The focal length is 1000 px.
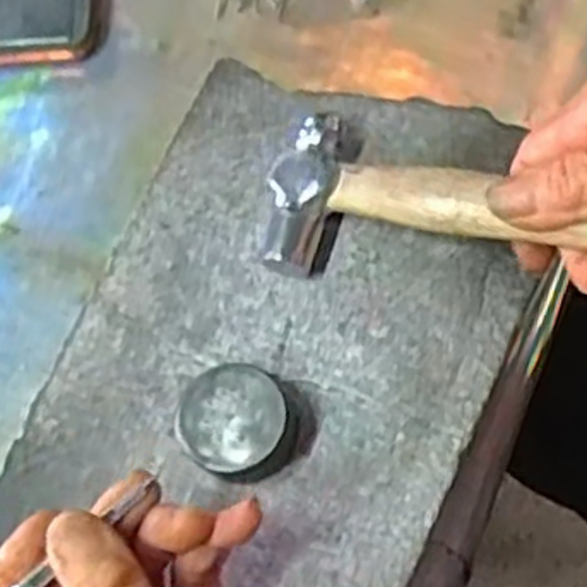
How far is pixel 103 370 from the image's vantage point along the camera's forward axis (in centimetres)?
37.9

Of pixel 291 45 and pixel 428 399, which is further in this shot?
pixel 291 45

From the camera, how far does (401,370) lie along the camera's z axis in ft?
1.17

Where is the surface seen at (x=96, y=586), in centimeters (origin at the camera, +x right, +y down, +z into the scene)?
(-5.5, 8.2, 28.3)

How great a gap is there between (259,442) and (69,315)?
6.05 inches

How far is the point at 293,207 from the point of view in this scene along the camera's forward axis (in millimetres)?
368

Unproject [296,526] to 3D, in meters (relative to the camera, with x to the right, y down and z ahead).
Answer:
(0.001, 0.081, 0.343)

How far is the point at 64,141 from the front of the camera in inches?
19.50

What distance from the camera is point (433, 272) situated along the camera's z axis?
37.0cm

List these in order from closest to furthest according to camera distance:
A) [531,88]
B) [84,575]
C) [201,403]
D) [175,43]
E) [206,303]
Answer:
[84,575], [201,403], [206,303], [531,88], [175,43]

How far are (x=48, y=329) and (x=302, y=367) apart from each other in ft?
0.47

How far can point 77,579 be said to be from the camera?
0.944 ft

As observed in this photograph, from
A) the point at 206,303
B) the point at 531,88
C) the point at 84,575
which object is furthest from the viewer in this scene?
the point at 531,88

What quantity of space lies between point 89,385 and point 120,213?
0.12 m

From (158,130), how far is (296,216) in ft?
0.48

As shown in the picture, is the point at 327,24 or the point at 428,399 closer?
the point at 428,399

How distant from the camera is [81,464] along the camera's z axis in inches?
14.46

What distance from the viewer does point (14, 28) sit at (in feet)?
1.72

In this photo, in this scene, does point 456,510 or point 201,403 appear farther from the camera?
point 456,510

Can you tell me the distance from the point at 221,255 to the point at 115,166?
0.386 feet

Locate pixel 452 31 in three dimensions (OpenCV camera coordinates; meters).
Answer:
(0.075, -0.121, 0.476)

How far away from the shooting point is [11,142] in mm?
503

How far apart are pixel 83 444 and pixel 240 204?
0.352 feet
